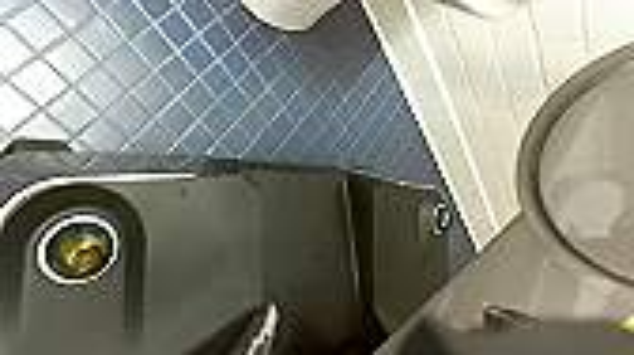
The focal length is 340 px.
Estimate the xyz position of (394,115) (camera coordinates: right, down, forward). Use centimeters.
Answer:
(23.3, -20.5, 96.5)

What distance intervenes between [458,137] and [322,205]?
68.4 cm

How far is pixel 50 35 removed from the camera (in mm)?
467

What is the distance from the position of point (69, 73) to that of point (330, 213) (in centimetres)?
42.7

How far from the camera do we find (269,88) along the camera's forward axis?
0.69 metres

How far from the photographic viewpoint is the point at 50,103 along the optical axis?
46.9 cm

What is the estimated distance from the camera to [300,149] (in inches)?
29.64

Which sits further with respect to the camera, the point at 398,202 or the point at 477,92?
the point at 477,92

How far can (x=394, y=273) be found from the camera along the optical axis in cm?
53.8

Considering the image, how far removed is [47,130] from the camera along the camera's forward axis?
46.9 centimetres

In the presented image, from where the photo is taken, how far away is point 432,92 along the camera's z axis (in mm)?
945

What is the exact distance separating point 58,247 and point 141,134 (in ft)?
1.09

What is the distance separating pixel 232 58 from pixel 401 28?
18.29 inches

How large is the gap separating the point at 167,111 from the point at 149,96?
0.04m

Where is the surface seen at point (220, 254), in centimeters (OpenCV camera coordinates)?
(-9.2, 6.8, 33.9)

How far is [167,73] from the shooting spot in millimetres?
566

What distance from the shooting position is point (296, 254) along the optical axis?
449 millimetres

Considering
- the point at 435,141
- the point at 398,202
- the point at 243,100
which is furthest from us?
the point at 435,141

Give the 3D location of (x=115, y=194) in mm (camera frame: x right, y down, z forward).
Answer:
(-162, 6, 276)

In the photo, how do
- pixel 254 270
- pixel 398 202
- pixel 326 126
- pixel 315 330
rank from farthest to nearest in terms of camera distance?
pixel 326 126 > pixel 398 202 > pixel 315 330 > pixel 254 270

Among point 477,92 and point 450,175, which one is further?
point 450,175

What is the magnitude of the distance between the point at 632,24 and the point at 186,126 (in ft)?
2.51

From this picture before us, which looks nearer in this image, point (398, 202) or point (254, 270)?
point (254, 270)
